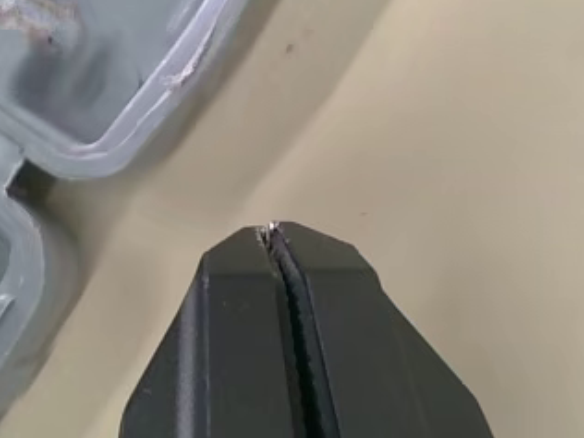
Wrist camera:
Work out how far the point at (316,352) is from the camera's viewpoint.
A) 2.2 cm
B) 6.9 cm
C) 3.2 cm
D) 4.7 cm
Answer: B) 6.9 cm
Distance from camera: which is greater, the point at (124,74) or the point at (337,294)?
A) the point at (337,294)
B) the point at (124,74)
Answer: B) the point at (124,74)
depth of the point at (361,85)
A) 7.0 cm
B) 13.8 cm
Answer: B) 13.8 cm
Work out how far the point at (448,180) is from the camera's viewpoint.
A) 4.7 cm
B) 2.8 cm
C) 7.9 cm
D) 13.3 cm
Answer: D) 13.3 cm
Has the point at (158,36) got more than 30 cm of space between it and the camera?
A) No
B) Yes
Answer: A) No
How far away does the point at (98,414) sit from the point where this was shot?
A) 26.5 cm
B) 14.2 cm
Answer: B) 14.2 cm
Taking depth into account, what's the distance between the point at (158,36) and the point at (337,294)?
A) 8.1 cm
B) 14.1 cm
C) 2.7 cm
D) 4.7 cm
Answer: A) 8.1 cm
